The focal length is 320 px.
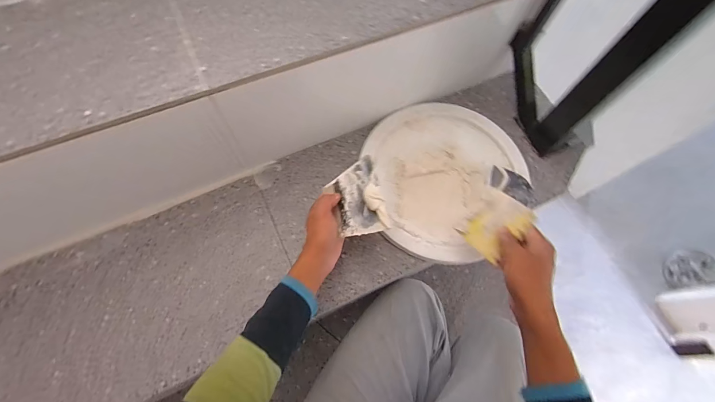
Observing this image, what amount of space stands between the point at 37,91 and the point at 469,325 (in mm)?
769

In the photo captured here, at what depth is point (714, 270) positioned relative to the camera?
1775mm

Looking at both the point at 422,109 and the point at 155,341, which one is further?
the point at 422,109

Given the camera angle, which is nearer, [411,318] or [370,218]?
[370,218]

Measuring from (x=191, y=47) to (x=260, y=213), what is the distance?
0.26m

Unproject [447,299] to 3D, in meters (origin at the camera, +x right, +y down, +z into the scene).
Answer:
(0.195, 0.212, 0.691)

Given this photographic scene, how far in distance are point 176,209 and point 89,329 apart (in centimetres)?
20.8

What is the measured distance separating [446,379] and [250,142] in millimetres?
574

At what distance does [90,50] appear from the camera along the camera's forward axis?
0.38 m

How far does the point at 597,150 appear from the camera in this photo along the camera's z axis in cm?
210.4

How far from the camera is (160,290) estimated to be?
494mm

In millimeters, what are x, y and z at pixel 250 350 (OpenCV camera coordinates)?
(-124, 173, 371)

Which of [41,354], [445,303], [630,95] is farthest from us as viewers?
[630,95]

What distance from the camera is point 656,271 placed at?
76.46 inches

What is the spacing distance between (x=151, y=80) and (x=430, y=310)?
20.84 inches

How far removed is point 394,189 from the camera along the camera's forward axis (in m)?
0.56

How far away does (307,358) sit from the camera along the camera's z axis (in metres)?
0.64

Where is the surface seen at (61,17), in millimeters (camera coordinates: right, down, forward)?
(-367, -228, 398)

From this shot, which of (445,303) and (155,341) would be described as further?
(445,303)

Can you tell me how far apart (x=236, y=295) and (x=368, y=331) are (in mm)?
223

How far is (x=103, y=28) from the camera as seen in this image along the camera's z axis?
0.40 meters

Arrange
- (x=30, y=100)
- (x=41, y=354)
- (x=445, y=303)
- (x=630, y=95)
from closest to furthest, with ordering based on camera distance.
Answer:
(x=30, y=100), (x=41, y=354), (x=445, y=303), (x=630, y=95)

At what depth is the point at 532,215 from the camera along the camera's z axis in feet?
1.40
